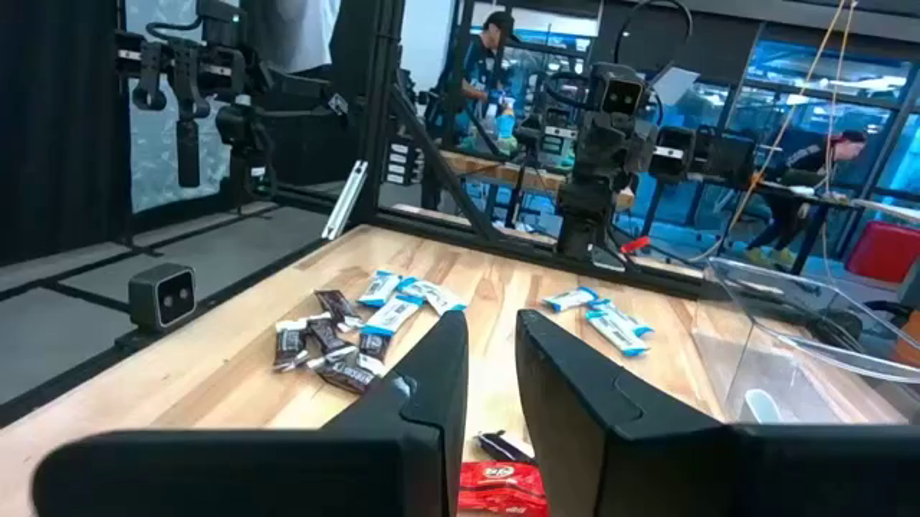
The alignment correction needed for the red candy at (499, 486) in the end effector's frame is 2cm right and 18cm down.
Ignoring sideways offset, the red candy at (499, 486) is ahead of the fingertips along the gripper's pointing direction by 13cm.
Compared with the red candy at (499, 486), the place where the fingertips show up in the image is higher.
